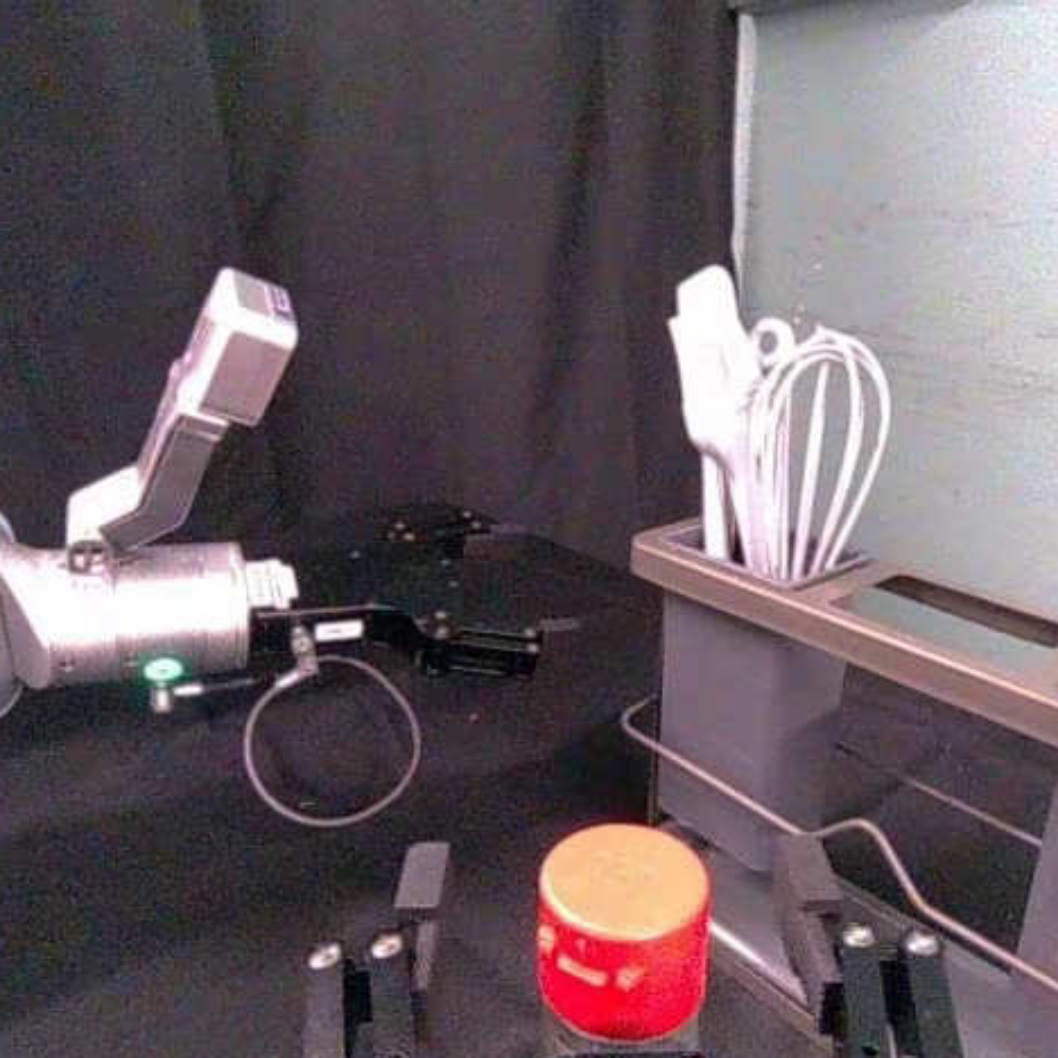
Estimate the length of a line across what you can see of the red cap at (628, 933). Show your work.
Actual size ≈ 2.9 cm
Opposite edges: (536, 933), (708, 933)
Size in the image = 708 − 536 = 172 px
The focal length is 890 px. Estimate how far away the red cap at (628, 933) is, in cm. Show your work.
Distance from the camera = focal length × actual size ÷ size in the image = 890 × 2.9 ÷ 172 = 15.0 cm
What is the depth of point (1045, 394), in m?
0.747
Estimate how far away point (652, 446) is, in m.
0.983
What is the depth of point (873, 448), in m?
0.882
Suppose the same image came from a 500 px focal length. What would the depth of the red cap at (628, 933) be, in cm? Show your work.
Distance from the camera = focal length × actual size ÷ size in the image = 500 × 2.9 ÷ 172 = 8.4 cm
